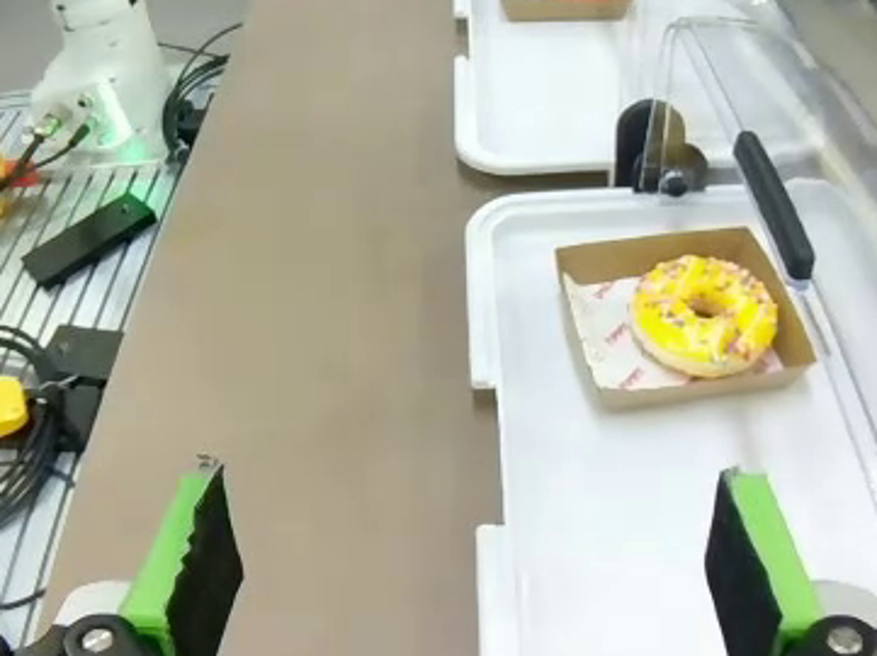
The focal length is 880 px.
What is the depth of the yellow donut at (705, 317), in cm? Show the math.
Actual size ≈ 9.3 cm
Edge pixels: (632, 317), (776, 317)
Apparent size = 776 − 632 = 144 px
Depth = focal length × actual size ÷ apparent size = 880 × 9.3 ÷ 144 = 56.8 cm
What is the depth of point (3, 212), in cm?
98.2
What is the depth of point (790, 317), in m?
0.529
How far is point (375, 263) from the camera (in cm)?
65.2
